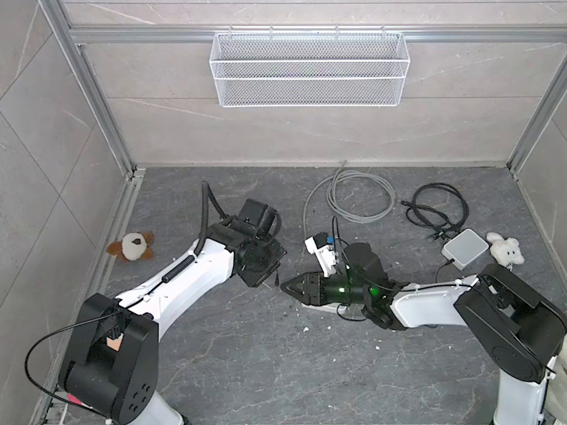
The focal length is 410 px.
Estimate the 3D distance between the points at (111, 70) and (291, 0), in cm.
49.1
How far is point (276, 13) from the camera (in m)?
0.92
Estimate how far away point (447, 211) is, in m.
1.13
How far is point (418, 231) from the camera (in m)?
1.08
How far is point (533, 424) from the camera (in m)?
0.61
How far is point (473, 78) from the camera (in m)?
1.05
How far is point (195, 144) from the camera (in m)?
1.21
